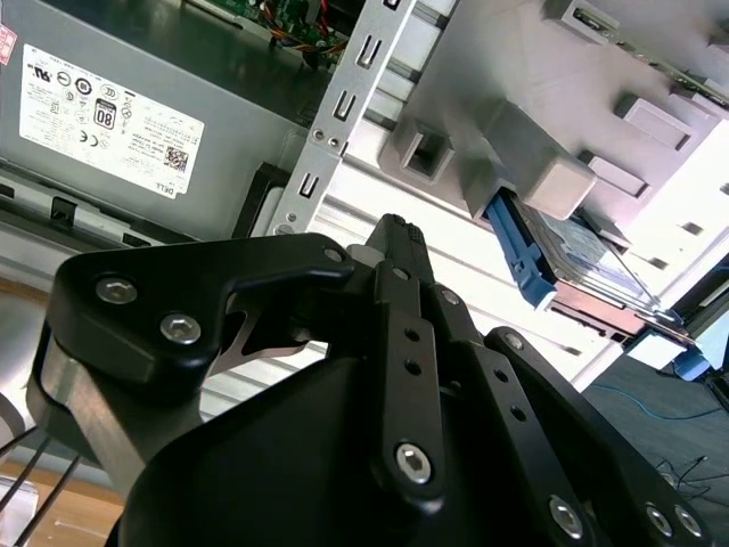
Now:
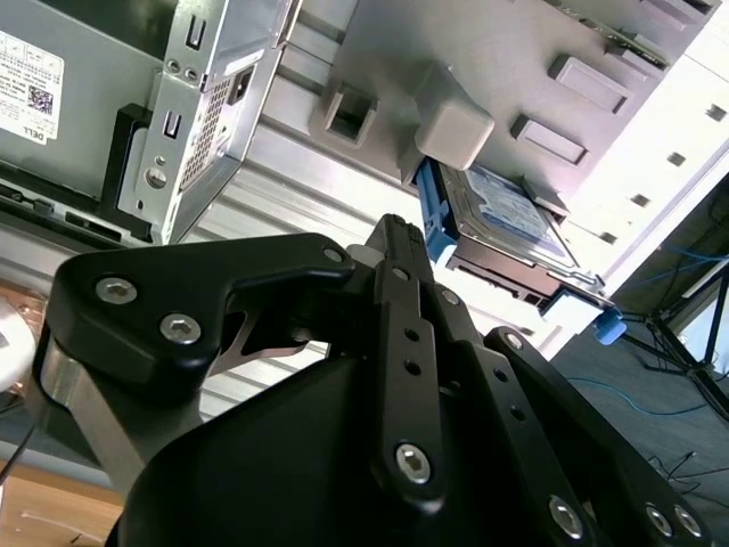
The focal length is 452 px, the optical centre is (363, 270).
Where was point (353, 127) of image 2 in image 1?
[424, 161]
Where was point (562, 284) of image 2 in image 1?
[647, 323]
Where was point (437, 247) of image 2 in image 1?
[538, 293]
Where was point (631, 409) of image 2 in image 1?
[643, 414]
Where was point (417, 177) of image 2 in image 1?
[488, 212]
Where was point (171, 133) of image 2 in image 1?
[306, 193]
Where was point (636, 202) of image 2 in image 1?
[688, 230]
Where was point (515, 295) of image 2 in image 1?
[602, 334]
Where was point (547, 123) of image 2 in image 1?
[611, 159]
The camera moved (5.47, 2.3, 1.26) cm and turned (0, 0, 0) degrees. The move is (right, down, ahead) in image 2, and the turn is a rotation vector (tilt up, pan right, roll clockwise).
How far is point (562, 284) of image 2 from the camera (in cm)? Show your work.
Same point in image 1: (647, 323)
Lens distortion: small
With the camera's turn undone = (647, 323) rotated by (0, 0, 0) degrees = (647, 323)
Shift in x = 647 - 562 = 85 px
Pixels from centre = 647 - 363 = 284 px
Depth = (focal length × move right - pixels from centre × move ahead) / shift = (452 × 5.47 - 284 × 1.26) / 85 = (2472.44 - 357.84) / 85 = 2114.6 / 85 = 24.9 cm
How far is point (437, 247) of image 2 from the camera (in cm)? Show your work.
Same point in image 1: (538, 293)
Lens distortion: small
With the camera's turn undone = (538, 293) rotated by (0, 0, 0) degrees = (538, 293)
Shift in x = 538 - 437 = 101 px
Pixels from centre = 538 - 363 = 175 px
Depth = (focal length × move right - pixels from centre × move ahead) / shift = (452 × 5.47 - 175 × 1.26) / 101 = (2472.44 - 220.5) / 101 = 2251.94 / 101 = 22.3 cm
